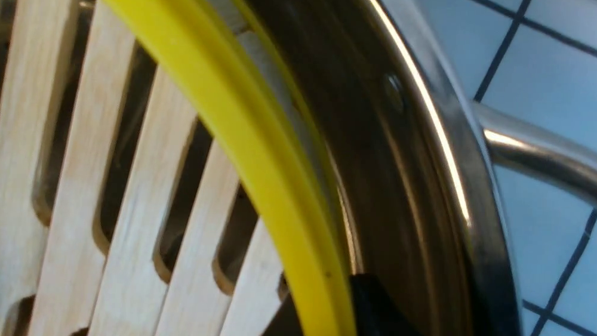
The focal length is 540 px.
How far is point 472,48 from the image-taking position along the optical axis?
0.156m

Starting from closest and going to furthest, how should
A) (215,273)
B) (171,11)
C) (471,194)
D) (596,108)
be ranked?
(171,11) < (471,194) < (215,273) < (596,108)

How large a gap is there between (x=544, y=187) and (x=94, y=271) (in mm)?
122

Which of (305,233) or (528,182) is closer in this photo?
(305,233)

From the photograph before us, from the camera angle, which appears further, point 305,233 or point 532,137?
point 532,137

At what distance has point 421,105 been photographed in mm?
90

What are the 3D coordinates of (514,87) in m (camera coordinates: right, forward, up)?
(0.062, 0.155, 0.023)

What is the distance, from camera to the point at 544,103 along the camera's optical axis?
154 millimetres

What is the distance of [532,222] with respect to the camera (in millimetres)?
155

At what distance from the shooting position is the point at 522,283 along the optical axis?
0.156m

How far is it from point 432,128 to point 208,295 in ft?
0.211

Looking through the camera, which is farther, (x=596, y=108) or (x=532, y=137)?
(x=596, y=108)

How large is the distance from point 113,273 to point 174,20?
80mm

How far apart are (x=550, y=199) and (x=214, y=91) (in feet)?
0.404

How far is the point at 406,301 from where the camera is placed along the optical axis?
4.29 inches

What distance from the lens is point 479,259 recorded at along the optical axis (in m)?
0.094

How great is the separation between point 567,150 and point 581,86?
73 millimetres

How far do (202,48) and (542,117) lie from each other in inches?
4.81

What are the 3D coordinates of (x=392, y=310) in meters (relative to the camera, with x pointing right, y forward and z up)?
(0.017, 0.096, -0.025)

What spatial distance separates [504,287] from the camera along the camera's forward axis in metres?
0.095

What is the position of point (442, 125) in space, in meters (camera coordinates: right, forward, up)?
(0.024, 0.088, 0.007)

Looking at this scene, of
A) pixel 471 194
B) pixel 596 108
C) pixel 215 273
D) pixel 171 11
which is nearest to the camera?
pixel 171 11

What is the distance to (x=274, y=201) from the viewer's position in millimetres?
70
